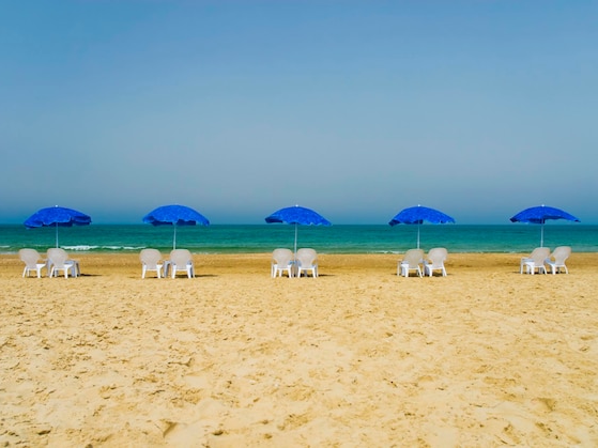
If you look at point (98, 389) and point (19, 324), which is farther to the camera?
point (19, 324)

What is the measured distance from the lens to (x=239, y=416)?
4.34 metres

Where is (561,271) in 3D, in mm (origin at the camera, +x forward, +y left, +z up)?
(15961, -7857, -1414)

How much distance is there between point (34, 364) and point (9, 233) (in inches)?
2313

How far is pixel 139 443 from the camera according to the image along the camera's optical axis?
12.6ft

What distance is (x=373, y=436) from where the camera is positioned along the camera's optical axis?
156 inches

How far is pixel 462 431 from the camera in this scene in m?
4.02

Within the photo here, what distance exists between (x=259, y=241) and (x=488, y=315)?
123 ft

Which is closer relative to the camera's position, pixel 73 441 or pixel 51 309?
pixel 73 441

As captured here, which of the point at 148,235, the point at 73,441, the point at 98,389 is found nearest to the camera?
the point at 73,441

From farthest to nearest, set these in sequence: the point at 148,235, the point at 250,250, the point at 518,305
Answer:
the point at 148,235 > the point at 250,250 > the point at 518,305

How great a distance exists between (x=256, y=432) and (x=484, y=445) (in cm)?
167

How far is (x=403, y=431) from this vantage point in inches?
159

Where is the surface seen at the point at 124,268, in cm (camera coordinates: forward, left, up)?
(1769, 579, -150)

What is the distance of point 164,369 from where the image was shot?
5.31 metres

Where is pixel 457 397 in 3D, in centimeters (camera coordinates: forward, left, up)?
(465, -138, -151)

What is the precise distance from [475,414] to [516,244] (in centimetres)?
3940

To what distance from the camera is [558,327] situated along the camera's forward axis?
22.4ft

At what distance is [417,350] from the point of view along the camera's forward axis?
5932 millimetres

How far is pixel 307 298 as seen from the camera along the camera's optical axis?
31.0ft

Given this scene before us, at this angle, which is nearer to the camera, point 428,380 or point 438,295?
point 428,380

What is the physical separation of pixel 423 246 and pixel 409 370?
36599mm

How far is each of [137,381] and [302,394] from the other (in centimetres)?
154
